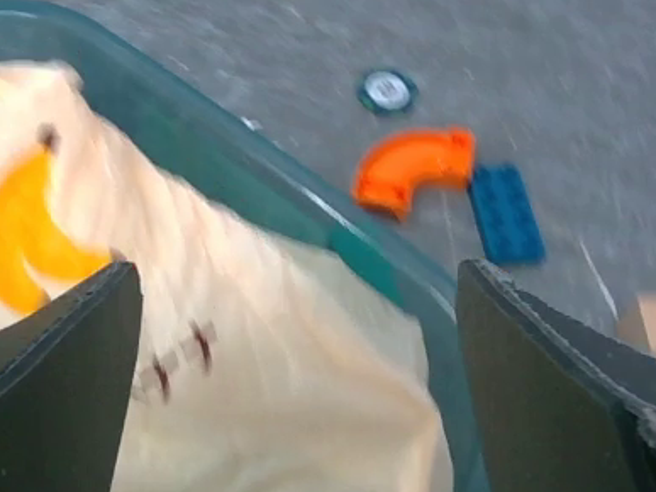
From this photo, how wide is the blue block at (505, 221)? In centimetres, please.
Roughly 3.3 cm.
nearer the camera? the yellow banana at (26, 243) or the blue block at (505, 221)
The yellow banana.
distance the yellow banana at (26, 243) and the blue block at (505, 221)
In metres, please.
Roughly 0.295 m.
